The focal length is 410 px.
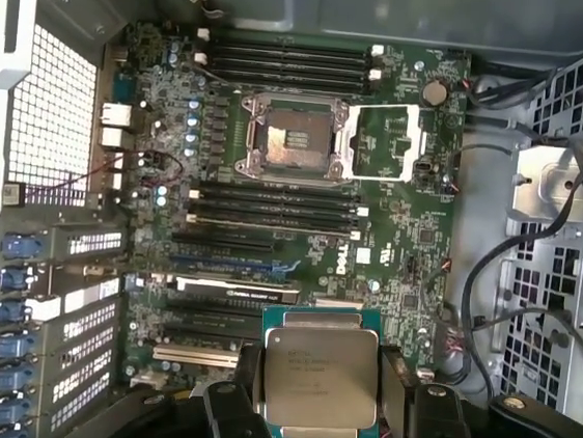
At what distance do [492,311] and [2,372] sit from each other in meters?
0.384

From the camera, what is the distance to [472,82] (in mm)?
376

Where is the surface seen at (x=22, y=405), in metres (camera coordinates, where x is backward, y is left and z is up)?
(-0.247, 0.167, -0.116)

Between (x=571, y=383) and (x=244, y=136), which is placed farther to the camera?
(x=244, y=136)

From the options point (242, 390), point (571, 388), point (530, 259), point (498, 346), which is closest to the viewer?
point (242, 390)

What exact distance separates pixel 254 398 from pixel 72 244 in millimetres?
209

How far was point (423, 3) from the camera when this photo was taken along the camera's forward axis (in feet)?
0.979

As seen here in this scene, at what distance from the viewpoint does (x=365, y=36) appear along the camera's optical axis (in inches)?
13.96

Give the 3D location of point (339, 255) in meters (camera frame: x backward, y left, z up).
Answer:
(-0.361, -0.042, -0.033)

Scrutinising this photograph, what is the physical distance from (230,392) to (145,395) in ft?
0.070

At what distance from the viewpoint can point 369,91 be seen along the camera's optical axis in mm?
359

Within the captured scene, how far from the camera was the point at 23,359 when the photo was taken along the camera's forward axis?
0.252 meters

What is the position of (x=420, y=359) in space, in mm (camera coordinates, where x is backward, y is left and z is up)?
(-359, -115, -125)

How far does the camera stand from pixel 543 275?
1.063 feet

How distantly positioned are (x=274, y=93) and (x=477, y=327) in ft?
0.878

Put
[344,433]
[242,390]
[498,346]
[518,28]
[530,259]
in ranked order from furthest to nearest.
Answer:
[498,346] → [530,259] → [518,28] → [344,433] → [242,390]

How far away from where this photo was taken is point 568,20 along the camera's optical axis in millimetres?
303

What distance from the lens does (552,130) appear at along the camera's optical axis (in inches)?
13.22

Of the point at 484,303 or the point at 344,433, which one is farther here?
the point at 484,303

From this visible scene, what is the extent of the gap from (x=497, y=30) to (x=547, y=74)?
0.232ft

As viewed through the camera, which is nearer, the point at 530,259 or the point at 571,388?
the point at 571,388

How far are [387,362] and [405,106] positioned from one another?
0.272 meters

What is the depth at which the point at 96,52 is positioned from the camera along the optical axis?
32.0 cm
